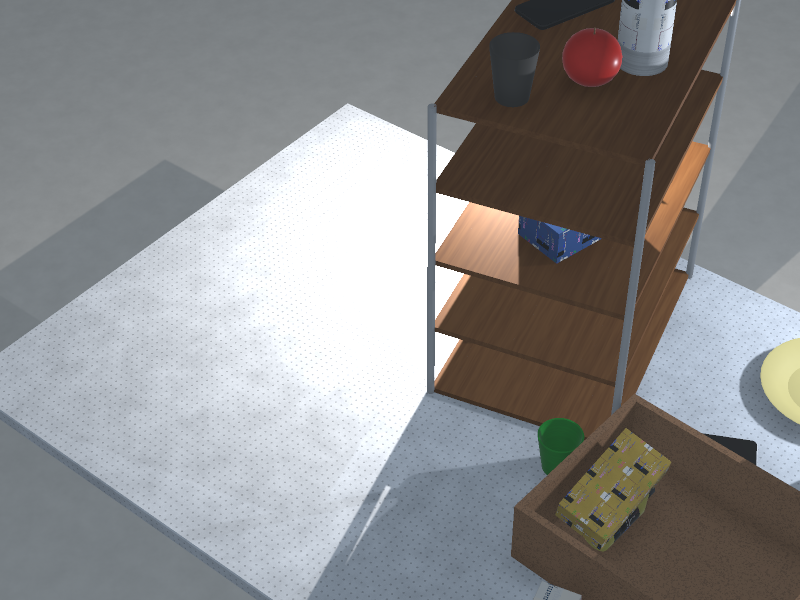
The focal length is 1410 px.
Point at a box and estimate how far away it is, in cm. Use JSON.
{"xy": [612, 488], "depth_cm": 208.8}
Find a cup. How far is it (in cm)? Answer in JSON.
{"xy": [557, 441], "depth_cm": 225.2}
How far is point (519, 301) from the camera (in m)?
2.311
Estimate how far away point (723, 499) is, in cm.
217.0
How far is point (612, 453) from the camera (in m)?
2.120
